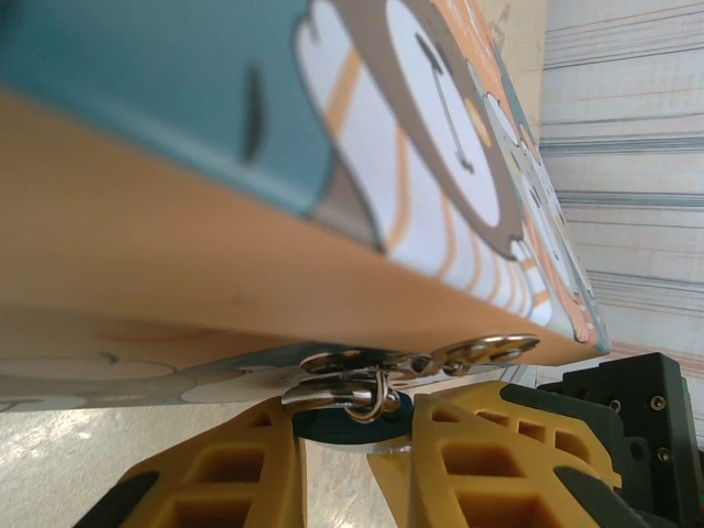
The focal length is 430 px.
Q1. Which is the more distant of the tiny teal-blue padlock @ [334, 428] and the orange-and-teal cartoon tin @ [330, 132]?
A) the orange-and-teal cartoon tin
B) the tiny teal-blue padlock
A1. B

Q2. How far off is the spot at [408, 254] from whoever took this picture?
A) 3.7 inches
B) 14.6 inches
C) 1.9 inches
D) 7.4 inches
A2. C

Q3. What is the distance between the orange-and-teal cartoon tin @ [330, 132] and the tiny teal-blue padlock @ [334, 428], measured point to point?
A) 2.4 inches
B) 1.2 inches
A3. A

